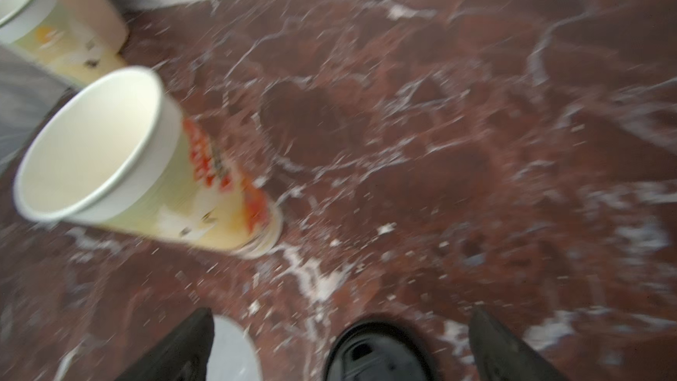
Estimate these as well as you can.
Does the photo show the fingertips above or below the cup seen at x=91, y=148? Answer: below
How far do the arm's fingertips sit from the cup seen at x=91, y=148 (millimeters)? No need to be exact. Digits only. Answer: 175
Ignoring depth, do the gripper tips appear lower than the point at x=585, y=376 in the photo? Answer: no
